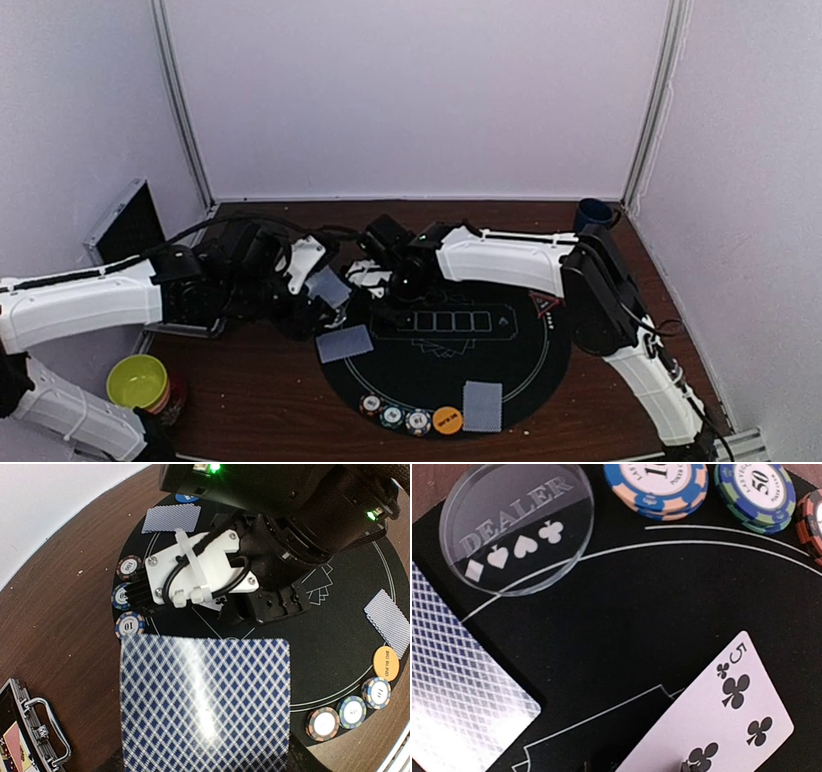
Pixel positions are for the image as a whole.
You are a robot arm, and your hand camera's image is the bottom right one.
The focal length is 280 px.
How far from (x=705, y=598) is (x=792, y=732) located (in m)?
0.08

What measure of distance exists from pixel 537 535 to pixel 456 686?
0.214 ft

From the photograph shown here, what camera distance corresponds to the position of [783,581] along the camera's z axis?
4.19 inches

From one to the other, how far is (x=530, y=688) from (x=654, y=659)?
4.7 cm

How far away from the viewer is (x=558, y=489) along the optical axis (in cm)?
9.4

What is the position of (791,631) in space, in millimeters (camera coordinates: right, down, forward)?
(78, 5, 106)

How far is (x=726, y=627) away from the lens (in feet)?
0.34

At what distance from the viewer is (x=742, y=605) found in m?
0.10

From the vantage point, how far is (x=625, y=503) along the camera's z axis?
3.83 inches

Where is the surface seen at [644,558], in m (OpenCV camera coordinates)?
(0.010, -0.022, 0.102)

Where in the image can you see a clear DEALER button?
(517, 519)

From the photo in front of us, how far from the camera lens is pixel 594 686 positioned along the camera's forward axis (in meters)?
0.10

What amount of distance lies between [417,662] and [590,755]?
0.261ft

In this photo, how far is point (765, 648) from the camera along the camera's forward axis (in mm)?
104

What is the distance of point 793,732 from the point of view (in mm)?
103
